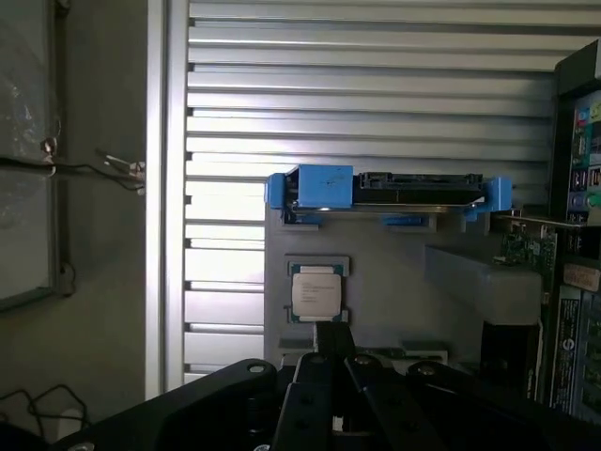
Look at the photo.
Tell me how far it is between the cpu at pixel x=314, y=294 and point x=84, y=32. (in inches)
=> It's about 48.7in.
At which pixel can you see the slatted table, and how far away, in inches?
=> x=376, y=74, 13.0in
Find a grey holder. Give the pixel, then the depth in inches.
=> x=345, y=264, 12.7in
